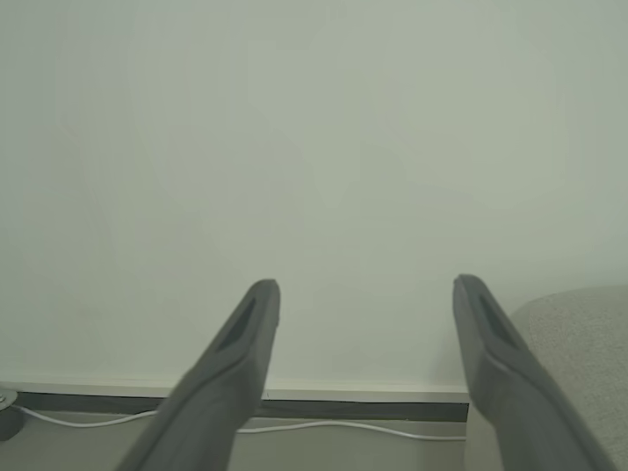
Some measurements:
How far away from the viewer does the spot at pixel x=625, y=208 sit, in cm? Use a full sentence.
The z-distance from the camera to the spot at pixel x=625, y=208 is 48.5 centimetres.
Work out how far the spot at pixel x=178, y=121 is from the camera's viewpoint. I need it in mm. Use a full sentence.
The range from the camera to the spot at pixel x=178, y=121 is 537 millimetres.
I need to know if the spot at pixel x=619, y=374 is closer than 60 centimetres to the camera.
Yes
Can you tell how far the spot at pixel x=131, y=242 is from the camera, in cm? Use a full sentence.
The camera is separated from the spot at pixel x=131, y=242 by 63.1 centimetres.
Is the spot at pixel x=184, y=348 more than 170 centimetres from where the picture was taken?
No
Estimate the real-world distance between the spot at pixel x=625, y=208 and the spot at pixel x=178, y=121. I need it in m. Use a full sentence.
The actual distance between the spot at pixel x=625, y=208 and the spot at pixel x=178, y=121 is close to 0.549 metres.
